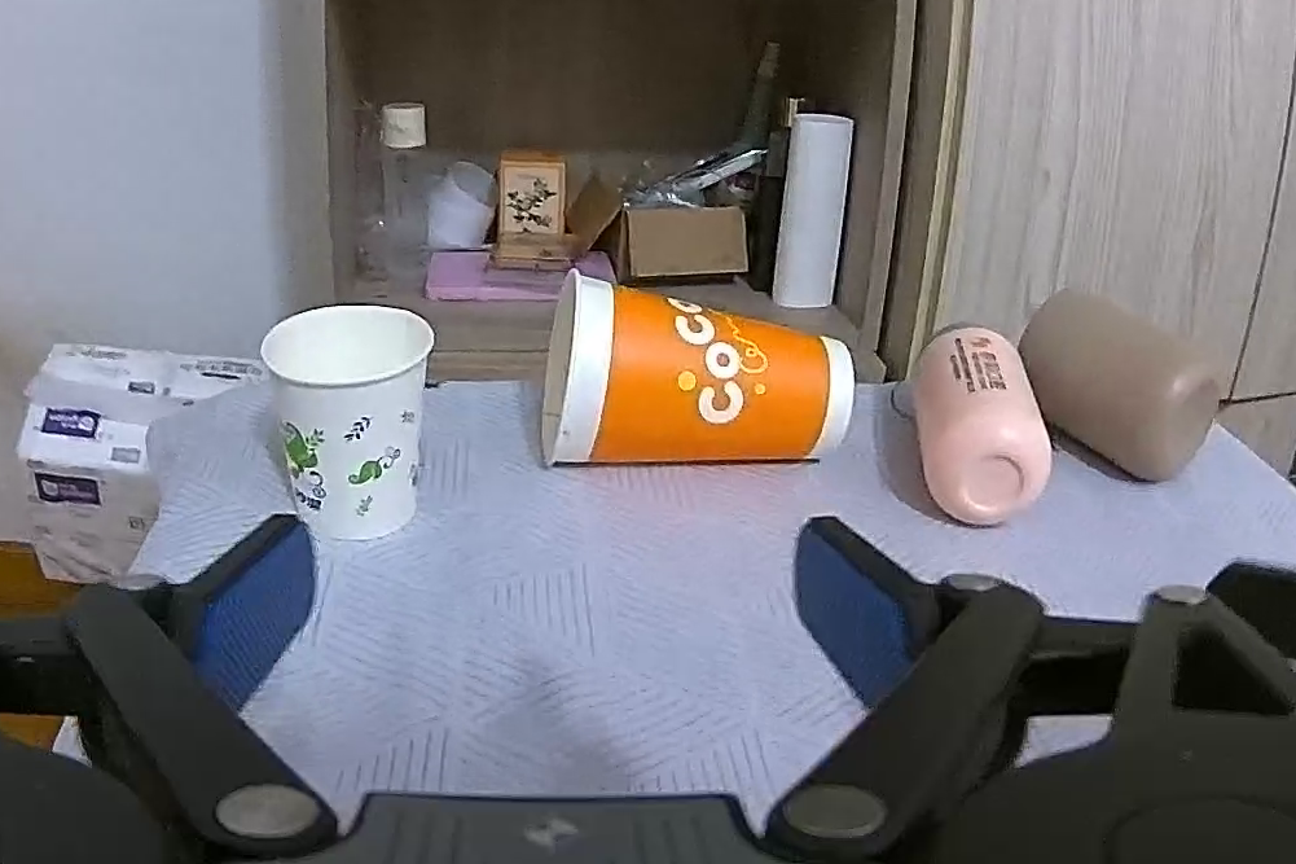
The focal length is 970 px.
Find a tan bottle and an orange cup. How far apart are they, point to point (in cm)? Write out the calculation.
Tan bottle: pixel (1123, 402), depth: about 42.2 cm
Orange cup: pixel (708, 391), depth: about 41.5 cm
Difference across the image: about 22.0 cm
Depth difference = 42.2 - 41.5 = 0.7 cm
Total distance = sqrt(difference across the image^2 + depth difference^2) = sqrt(22.0^2 + 0.7^2) = 22.0 cm
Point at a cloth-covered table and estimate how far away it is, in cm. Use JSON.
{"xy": [559, 648], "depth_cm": 32.8}
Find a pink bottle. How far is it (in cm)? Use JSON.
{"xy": [983, 443], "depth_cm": 38.0}
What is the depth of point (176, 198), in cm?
109.4
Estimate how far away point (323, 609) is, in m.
0.34
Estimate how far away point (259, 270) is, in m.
1.13
